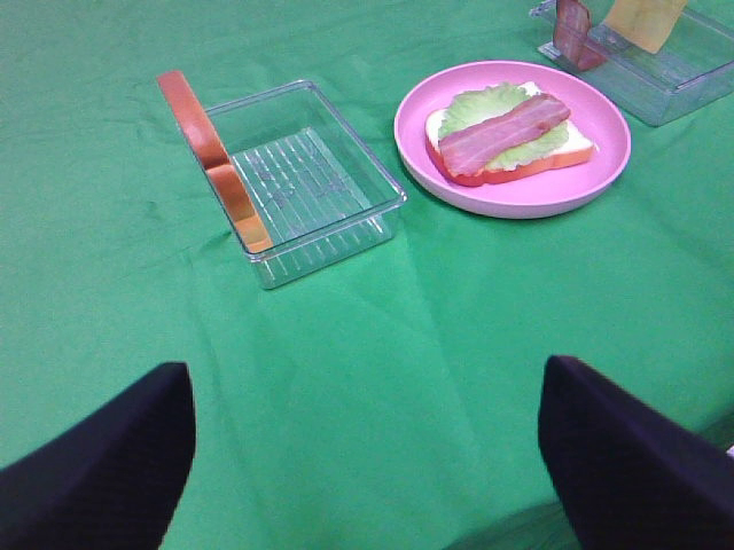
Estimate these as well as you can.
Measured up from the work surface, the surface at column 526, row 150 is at 2.9 centimeters.
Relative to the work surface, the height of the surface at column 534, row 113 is 4.6 centimeters.
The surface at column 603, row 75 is 1.6 centimeters above the work surface.
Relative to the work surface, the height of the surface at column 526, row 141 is 3.5 centimeters.
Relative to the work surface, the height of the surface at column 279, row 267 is 2.2 centimeters.
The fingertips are 24.2 centimeters off the work surface.
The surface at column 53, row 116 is 0.0 centimeters above the work surface.
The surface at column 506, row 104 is 3.9 centimeters above the work surface.
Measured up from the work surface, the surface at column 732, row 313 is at 0.0 centimeters.
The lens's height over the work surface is 35.4 centimeters.
